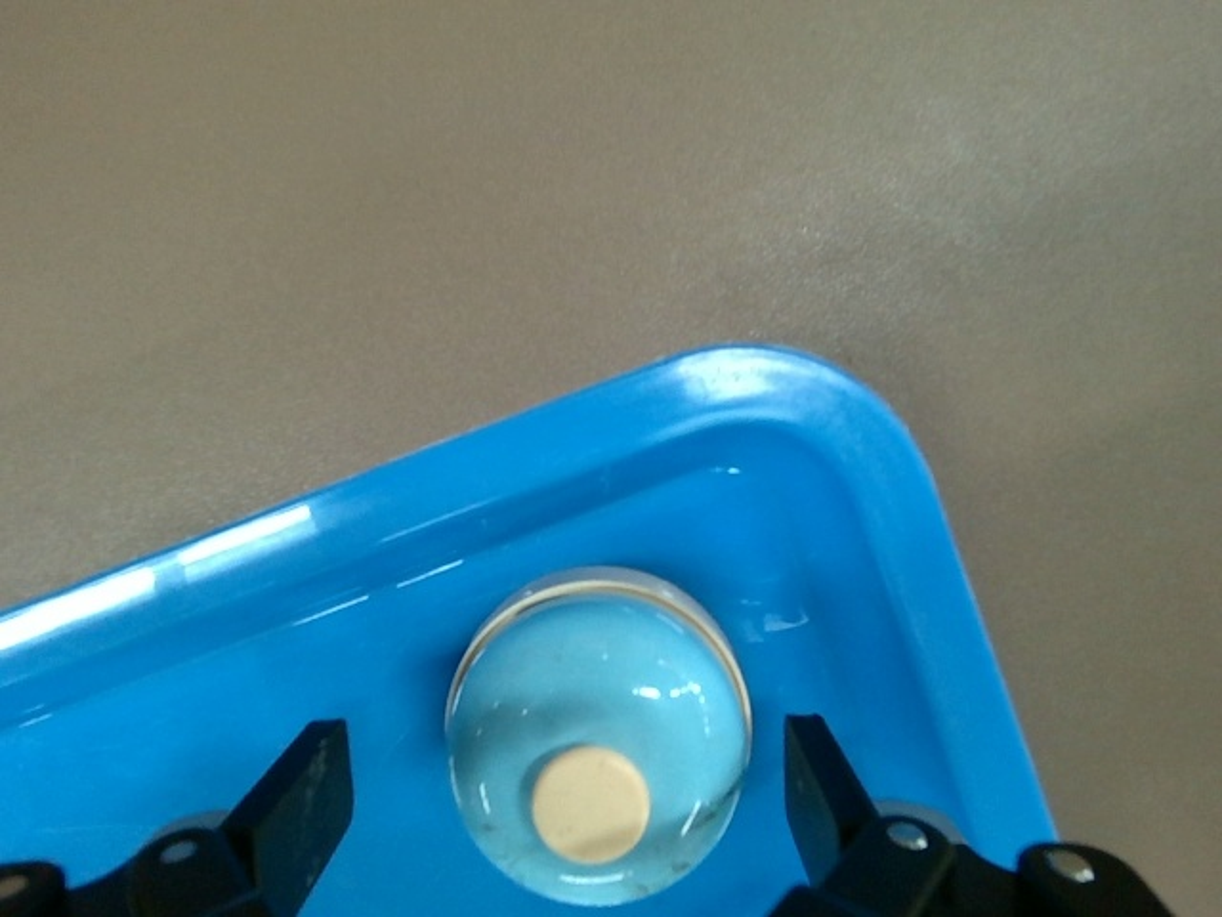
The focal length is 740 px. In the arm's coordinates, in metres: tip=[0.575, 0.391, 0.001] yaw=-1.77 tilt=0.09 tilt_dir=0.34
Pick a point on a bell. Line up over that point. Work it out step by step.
Bell: at (594, 736)
Spot straight below the gripper: (566, 730)
Gap right in the image ≈ 0.009 m
Gap up in the image ≈ 0.013 m
Image right, in the arm's axes = (cos(yaw), sin(yaw)) = (cos(-1.77), sin(-1.77)) = (-0.198, -0.980)
Image up, in the arm's axes = (-sin(yaw), cos(yaw)) = (0.980, -0.198)
Move = gap right × image right + gap up × image up = 0.009 × (-0.198, -0.980) + 0.013 × (0.980, -0.198) = (0.011, -0.011) m
New position = tip + move = (0.575, 0.391) + (0.011, -0.011) = (0.586, 0.380) m
Length of the move = √(0.011² + (-0.011)²) = 0.016 m
Lined up before the move (within 0.02 m)? 0.016 < 0.02, so yes
